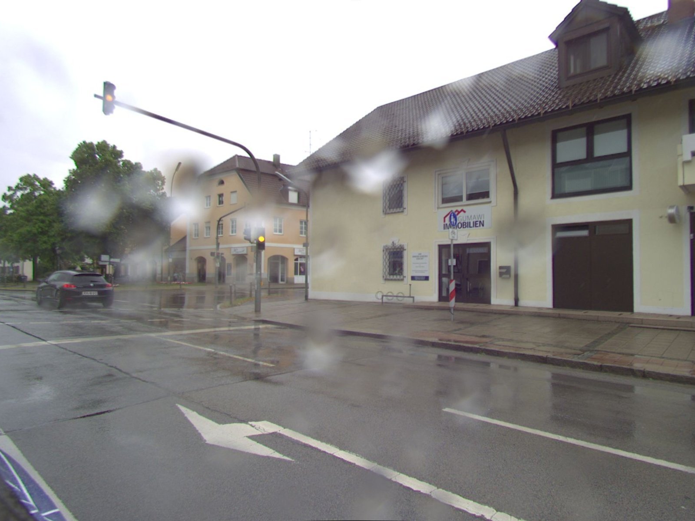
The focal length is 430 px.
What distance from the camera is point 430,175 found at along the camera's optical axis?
16.6 metres

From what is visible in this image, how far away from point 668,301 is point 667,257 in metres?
1.13

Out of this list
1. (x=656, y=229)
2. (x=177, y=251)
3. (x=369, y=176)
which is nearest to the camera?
(x=656, y=229)

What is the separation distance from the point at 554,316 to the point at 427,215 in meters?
6.22

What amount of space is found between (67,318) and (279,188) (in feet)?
109

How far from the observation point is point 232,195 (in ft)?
146

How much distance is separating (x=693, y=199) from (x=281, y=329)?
37.3 ft

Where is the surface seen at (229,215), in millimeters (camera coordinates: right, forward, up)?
(-12087, 44783, 4458)

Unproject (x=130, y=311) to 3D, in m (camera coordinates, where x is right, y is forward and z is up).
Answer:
(-7.66, 15.53, -1.77)

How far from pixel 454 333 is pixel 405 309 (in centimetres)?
570

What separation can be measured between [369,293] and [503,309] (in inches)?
242

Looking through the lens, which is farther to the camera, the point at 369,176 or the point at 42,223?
the point at 42,223

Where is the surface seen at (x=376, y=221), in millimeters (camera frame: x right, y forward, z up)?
(1265, 18517, 1612)

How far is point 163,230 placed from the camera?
147ft

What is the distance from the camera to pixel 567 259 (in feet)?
43.2

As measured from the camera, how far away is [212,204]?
46.6 meters

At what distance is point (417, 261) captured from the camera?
16983 millimetres

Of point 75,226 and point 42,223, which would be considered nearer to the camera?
point 75,226

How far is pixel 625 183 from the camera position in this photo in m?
12.1

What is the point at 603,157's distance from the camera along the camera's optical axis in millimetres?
12476

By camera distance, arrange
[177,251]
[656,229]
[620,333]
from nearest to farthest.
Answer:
[620,333] < [656,229] < [177,251]

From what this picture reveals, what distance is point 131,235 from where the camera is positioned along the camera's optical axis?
41.2 meters

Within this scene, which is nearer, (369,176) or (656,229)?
(656,229)
